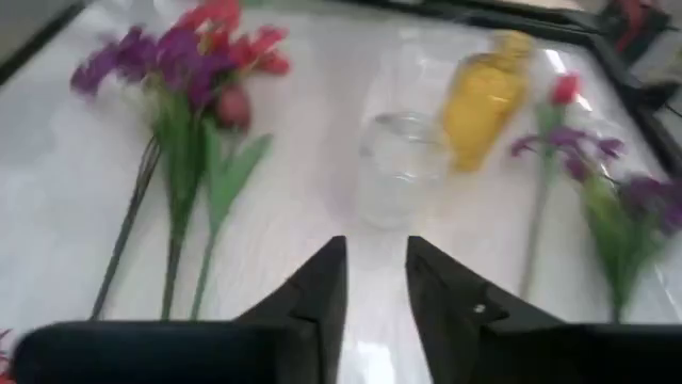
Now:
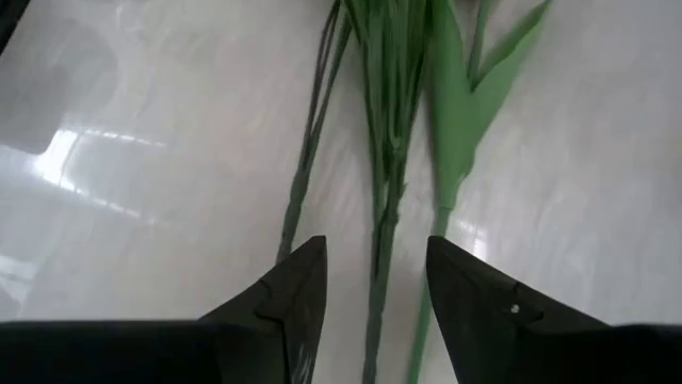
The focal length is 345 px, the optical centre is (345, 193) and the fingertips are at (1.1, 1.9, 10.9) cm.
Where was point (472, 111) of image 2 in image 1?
[228, 180]
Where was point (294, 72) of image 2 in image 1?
[122, 165]
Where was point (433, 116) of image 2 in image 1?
[210, 188]
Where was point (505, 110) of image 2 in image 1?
[249, 185]
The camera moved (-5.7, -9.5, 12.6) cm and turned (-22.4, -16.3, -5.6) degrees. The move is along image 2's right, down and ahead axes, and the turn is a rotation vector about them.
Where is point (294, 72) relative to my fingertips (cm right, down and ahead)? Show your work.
Same point in image 1: (122, 165)
Lens distortion: small
With the camera's turn undone = (122, 165) rotated by (22.4, 16.3, 5.6) degrees = (236, 13)
Shift in y = 13 - 72 = -59 px
Pixels from centre = 13 - 193 = -180 px
Depth = (focal length * move down - pixels from centre * move ahead) / shift = (345 * (-9.5) - (-180) * 12.6) / (-59) = (-3277.5 - (-2268)) / (-59) = -1009.5 / (-59) = 17.1 cm
Right of the camera = (x - centre x) * depth / focal length = (294 - 345) * 17.1 / 345 = -2.5 cm
Down from the camera = (y - centre y) * depth / focal length = (72 - 193) * 17.1 / 345 = -6.0 cm
From the fingertips = (right, down, depth) - fingertips = (-2.5, -6.0, 17.1) - (1.1, 1.9, 10.9) = (-3.6, -7.9, 6.2) cm
Between the fingers? no
